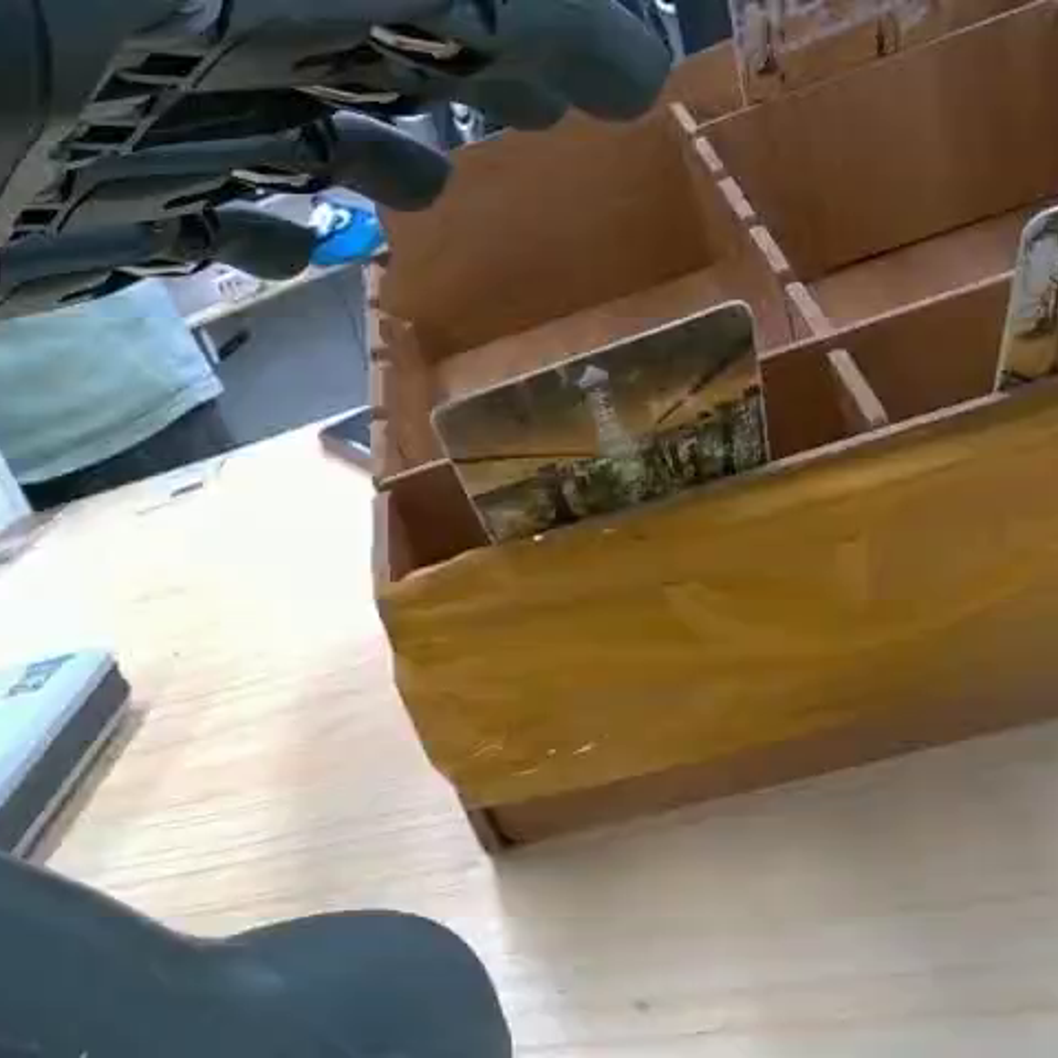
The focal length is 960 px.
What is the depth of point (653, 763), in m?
0.196
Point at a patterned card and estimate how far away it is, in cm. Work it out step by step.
Location: (624, 424)
Opposite edges: (464, 483), (758, 378)
Apparent size = sqrt((758 - 464)^2 + (483 - 378)^2) = 312 px
Physical size ≈ 5.2 cm
Distance = focal length * physical size / apparent size = 960 * 5.2 / 312 = 16.0 cm
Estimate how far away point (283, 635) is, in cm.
35.8
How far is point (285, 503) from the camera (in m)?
0.527
